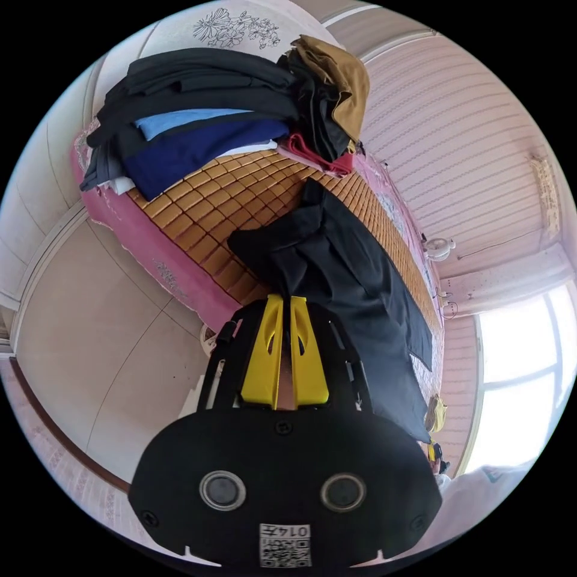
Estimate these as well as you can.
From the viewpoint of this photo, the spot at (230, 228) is 22.1 cm away.
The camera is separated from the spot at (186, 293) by 28.5 cm.
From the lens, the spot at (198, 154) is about 17.0 cm away.
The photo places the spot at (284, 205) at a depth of 29.5 cm.
